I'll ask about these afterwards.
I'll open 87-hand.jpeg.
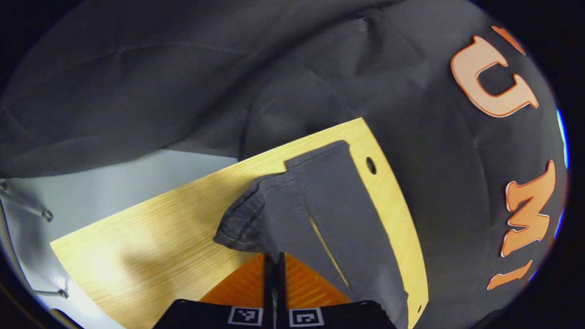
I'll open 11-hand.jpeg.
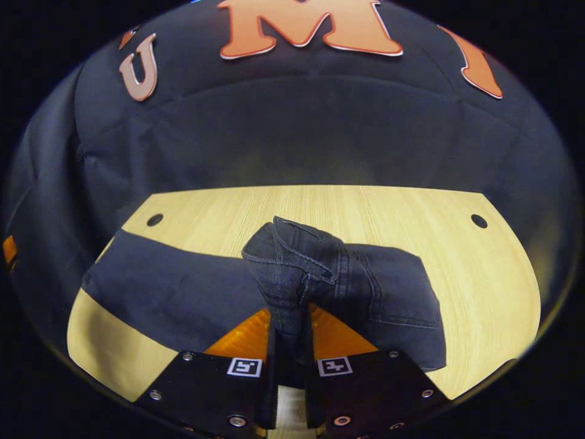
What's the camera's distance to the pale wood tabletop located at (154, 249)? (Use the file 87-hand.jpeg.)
13.3cm
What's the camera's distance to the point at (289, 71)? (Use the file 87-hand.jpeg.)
67.1cm
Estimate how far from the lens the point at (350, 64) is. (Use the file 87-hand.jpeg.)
60.3cm
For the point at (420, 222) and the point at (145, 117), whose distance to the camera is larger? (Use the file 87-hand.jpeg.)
the point at (420, 222)
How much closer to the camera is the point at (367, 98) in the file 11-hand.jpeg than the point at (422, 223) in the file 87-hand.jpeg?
29.5cm
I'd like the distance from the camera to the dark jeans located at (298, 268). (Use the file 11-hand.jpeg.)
17.6cm
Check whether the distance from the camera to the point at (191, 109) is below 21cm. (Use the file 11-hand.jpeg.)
no
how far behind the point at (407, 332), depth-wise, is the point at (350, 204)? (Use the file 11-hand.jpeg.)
27.4cm
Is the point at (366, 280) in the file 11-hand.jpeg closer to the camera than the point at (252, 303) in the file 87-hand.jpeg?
no
